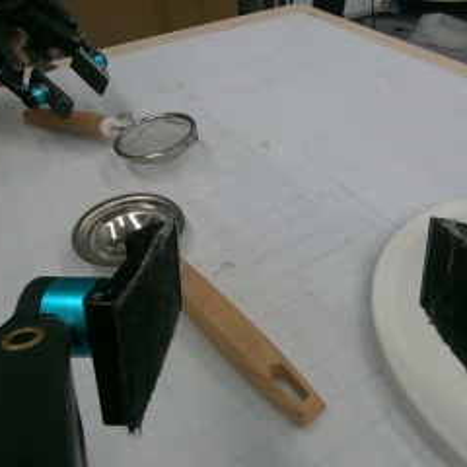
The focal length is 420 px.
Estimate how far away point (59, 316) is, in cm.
7.6
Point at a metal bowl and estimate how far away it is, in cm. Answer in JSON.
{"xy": [131, 211], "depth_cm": 29.9}
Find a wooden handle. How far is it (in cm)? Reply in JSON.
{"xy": [236, 337], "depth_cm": 21.1}
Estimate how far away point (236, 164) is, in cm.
35.3
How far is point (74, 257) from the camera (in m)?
0.283
